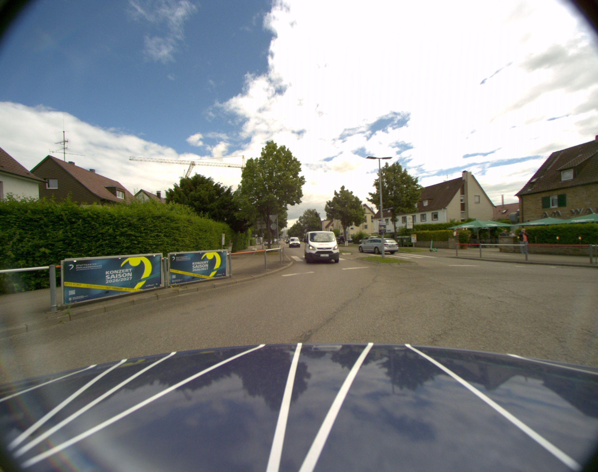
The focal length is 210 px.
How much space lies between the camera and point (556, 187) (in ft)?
78.5

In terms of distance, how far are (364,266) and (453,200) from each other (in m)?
33.2

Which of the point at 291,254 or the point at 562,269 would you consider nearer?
the point at 562,269

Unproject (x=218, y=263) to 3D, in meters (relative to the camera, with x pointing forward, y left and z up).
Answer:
(7.12, 2.79, -0.86)

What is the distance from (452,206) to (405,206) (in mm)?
18814

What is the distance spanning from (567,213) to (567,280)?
25693 millimetres

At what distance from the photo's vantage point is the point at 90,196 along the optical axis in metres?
21.5

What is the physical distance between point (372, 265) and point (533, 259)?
1027cm

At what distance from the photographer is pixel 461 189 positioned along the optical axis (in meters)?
35.7

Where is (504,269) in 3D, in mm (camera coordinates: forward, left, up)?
(10383, -10102, -1514)

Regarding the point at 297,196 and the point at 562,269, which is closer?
the point at 562,269

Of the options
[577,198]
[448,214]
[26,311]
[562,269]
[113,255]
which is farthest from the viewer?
[448,214]

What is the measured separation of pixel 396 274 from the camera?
888 centimetres

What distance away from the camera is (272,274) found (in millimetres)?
9049

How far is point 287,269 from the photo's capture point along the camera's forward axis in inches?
415

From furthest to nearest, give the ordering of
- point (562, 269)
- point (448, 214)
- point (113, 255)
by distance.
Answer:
point (448, 214)
point (562, 269)
point (113, 255)

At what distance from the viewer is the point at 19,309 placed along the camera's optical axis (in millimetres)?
4858

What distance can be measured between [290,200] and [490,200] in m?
38.0

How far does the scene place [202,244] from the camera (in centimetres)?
1191

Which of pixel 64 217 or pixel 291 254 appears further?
pixel 291 254

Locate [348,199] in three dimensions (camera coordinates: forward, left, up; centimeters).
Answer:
(3779, -861, 707)

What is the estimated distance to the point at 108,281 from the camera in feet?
16.0

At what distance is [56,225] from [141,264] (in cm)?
370
